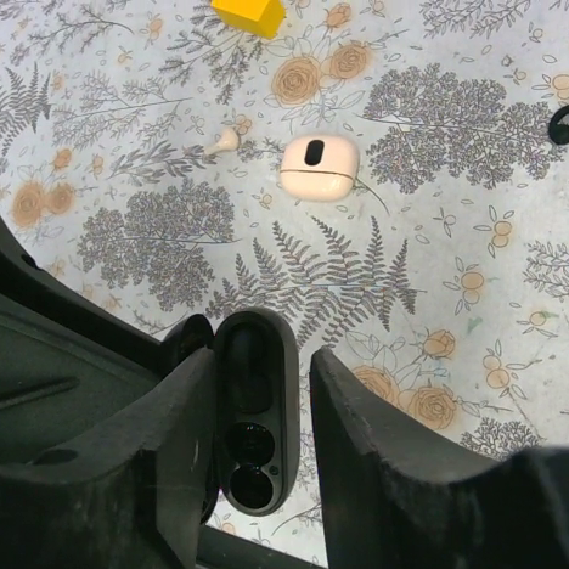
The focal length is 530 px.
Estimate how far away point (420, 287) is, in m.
0.337
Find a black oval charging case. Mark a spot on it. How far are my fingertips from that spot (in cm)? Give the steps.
Where the fingertips would meet: pixel (261, 362), depth ≈ 14.9 cm
Black oval charging case: pixel (253, 343), depth ≈ 16.2 cm
Forward = object depth - fingertip depth = 16.2 - 14.9 = 1.3 cm
Right of the fingertips ≈ -0.2 cm
Down from the fingertips ≈ -0.4 cm
Distance = sqrt(forward^2 + right^2 + down^2) = sqrt(1.3^2 + (-0.2)^2 + (-0.4)^2) = 1.4 cm
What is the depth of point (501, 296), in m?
0.316
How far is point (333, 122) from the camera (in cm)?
37.7
